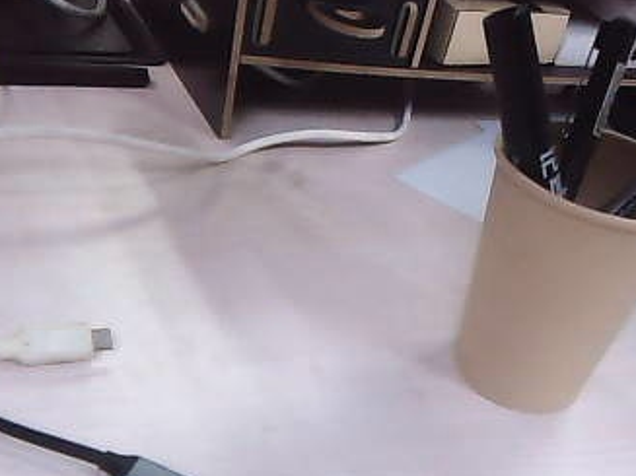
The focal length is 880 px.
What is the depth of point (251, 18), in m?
0.437
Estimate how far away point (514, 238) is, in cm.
31.2
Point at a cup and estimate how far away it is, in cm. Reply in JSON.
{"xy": [565, 271], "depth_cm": 30.9}
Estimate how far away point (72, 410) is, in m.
0.293
